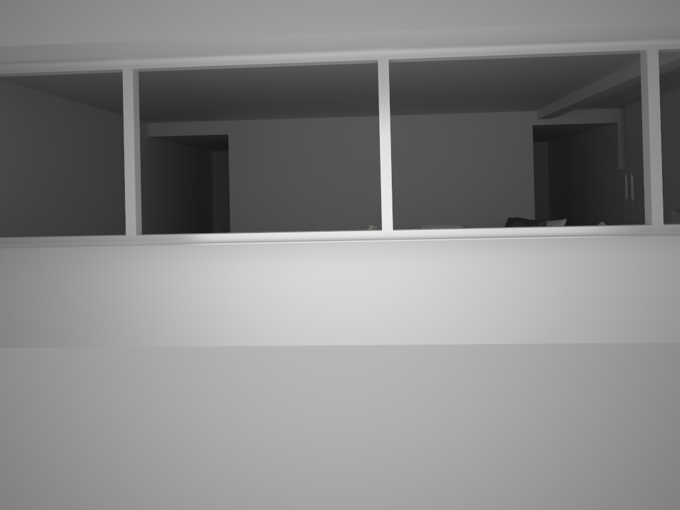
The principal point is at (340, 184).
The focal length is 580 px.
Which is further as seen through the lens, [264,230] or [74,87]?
[264,230]

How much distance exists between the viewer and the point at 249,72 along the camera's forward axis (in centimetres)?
616

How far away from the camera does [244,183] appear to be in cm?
1015

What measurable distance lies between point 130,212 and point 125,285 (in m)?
0.70

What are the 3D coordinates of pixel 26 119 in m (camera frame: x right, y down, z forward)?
(-3.55, -0.74, 6.64)

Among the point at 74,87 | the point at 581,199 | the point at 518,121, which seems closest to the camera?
the point at 74,87

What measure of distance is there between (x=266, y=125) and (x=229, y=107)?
1.59 meters

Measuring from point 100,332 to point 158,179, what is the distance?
615 centimetres

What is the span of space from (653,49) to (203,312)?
3965mm

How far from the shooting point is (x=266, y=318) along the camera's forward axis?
4.71m

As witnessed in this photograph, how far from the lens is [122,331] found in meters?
4.77

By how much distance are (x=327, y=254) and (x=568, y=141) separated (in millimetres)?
9191

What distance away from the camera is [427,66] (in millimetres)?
6073

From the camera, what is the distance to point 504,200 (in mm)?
9887

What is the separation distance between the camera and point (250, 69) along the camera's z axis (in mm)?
5995

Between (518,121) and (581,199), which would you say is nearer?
(518,121)

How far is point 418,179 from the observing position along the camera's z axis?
393 inches

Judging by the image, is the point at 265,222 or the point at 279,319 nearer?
the point at 279,319

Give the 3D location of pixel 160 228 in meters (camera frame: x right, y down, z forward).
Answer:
(-3.28, 0.80, 10.68)

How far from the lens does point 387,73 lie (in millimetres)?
4349

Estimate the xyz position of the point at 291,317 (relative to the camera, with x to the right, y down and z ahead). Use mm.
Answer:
(-386, 1062, 4694)

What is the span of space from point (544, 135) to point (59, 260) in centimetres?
983

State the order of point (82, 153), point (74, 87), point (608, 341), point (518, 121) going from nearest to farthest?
point (608, 341) < point (74, 87) < point (82, 153) < point (518, 121)
